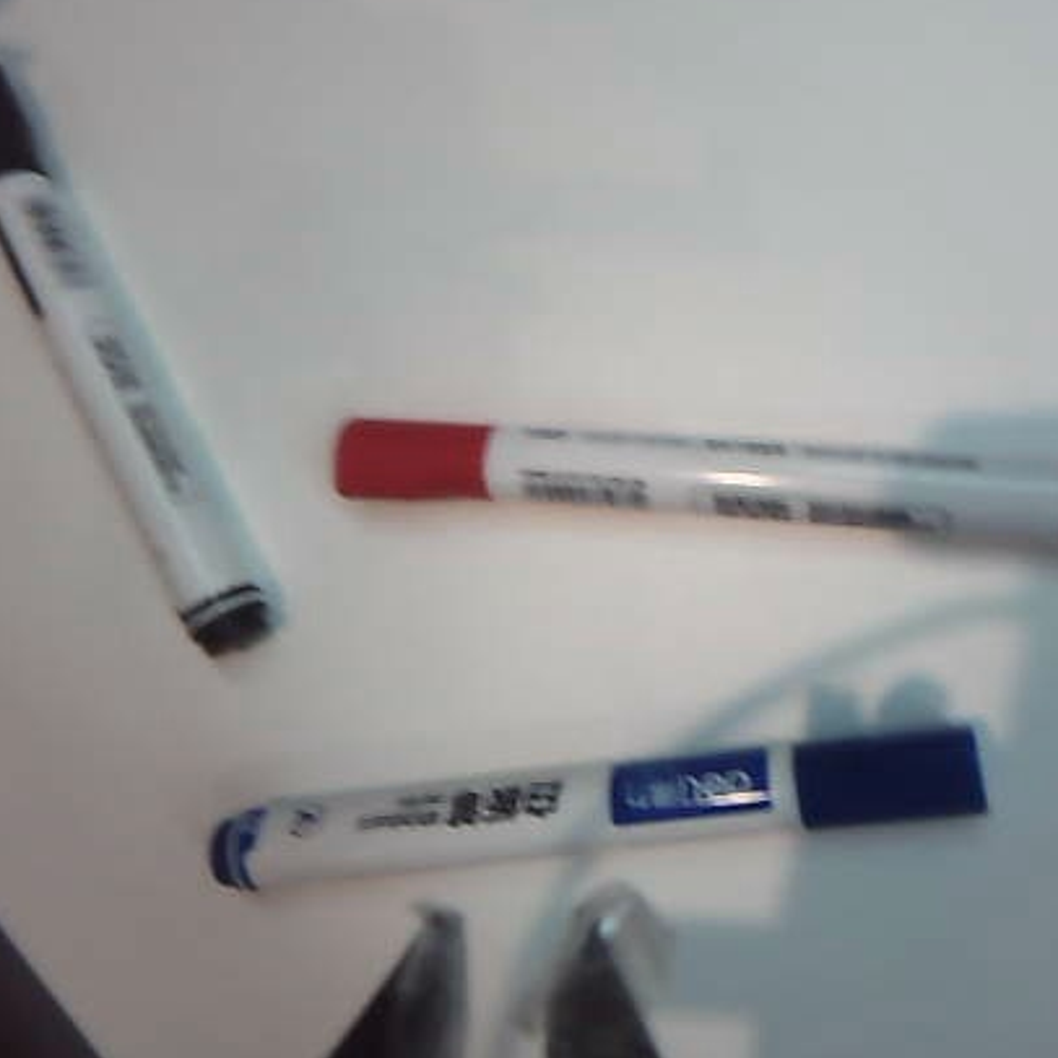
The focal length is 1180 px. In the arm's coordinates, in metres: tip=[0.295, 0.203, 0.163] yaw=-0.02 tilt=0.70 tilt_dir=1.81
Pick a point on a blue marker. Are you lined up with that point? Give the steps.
Blue marker: pixel (882, 778)
Going straight down, the gripper lands at: (726, 746)
Offset right in the picture ~ 0.027 m
Offset up in the picture ~ -0.003 m
Picture right, in the arm's axes = (cos(yaw), sin(yaw)) = (cos(-0.02), sin(-0.02)) = (1.000, -0.020)
Picture up, in the arm's axes = (-sin(yaw), cos(yaw)) = (0.020, 1.000)
Move = offset right * picture right + offset up * picture up = 0.027 * (1.000, -0.020) + (-0.003) * (0.020, 1.000) = (0.027, -0.004) m
New position = tip + move = (0.295, 0.203) + (0.027, -0.004) = (0.322, 0.199) m
Length of the move = sqrt(0.027**2 + (-0.004)**2) = 0.027 m
Lined up (within 0.02 m)? 0.027 >= 0.02, so no
